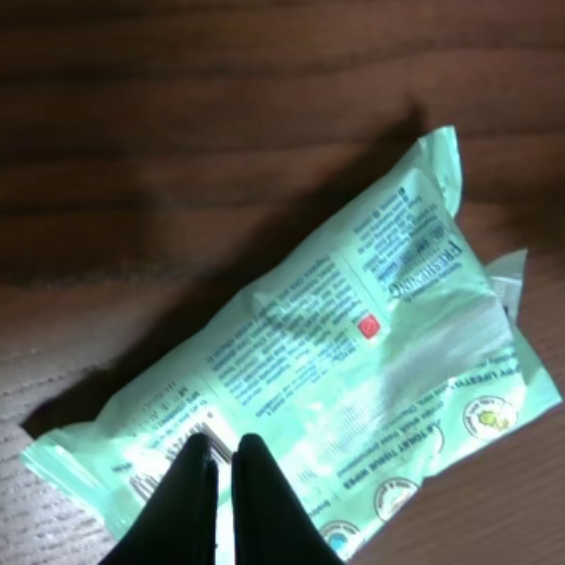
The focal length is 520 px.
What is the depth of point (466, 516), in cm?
18.2
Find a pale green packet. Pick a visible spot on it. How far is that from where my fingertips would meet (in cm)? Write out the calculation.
Where the fingertips would meet: at (214, 461), depth ≈ 9.5 cm
Pale green packet: at (331, 359), depth ≈ 12.9 cm
Ahead = object depth − fingertip depth = 12.9 − 9.5 = 3.4 cm
Right of the fingertips ≈ 2.9 cm
Down from the fingertips ≈ -1.3 cm
Total distance = √(ahead² + right² + down²) = √(3.4² + 2.9² + (-1.3)²) = 4.7 cm
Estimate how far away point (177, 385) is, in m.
0.12
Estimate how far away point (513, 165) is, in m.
0.16
